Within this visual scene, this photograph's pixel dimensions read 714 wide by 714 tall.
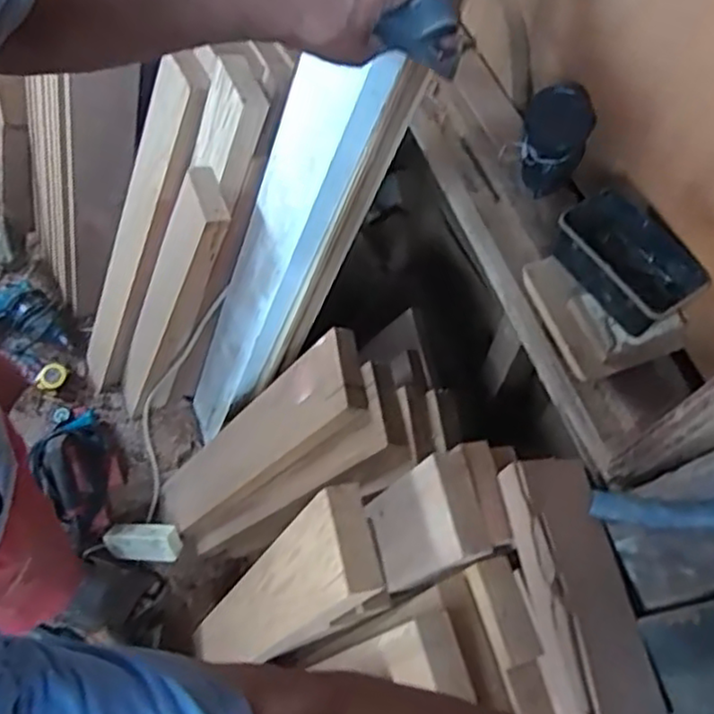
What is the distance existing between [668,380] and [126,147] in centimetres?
88.5

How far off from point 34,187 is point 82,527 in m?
0.698

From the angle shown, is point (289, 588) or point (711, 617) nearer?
point (711, 617)

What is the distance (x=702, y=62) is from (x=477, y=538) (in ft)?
1.526

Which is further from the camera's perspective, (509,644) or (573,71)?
(573,71)

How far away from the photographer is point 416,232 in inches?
47.58

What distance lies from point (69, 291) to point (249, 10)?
43.88 inches

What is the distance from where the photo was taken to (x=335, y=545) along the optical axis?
638mm

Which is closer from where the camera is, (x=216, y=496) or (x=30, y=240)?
(x=216, y=496)

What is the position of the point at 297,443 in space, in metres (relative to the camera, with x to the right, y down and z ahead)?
(-0.087, 0.126, 1.000)

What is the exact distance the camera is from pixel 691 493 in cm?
55.8

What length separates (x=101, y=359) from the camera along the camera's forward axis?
1.420 meters

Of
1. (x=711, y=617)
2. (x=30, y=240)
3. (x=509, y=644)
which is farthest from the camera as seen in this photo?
(x=30, y=240)

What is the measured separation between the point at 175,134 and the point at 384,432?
0.516 metres

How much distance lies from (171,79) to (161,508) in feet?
2.500

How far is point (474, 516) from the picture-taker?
0.663 meters

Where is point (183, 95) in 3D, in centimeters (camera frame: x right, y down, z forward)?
(-23.4, -35.2, 92.4)

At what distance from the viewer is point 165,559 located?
123.4 cm

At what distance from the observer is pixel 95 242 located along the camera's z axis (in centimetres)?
128.2

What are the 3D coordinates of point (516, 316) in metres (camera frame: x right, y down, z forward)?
(0.180, -0.046, 0.775)

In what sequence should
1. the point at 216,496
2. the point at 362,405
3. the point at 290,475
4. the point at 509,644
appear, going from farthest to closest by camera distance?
1. the point at 216,496
2. the point at 290,475
3. the point at 362,405
4. the point at 509,644

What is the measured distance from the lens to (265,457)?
1083 millimetres

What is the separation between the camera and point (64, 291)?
4.906ft
